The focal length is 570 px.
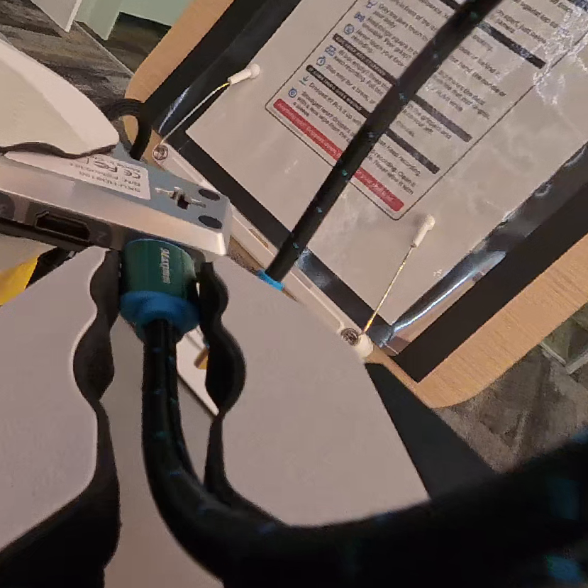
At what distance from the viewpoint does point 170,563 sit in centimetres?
34.0

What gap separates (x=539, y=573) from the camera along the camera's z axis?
5.2 cm

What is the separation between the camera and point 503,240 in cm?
39.0

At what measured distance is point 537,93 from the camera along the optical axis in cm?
38.9

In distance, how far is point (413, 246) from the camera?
0.394m

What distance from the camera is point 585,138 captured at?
1.258ft

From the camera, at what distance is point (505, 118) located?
0.392m

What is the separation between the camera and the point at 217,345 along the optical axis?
0.102m

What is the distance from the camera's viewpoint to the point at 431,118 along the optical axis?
0.400 m
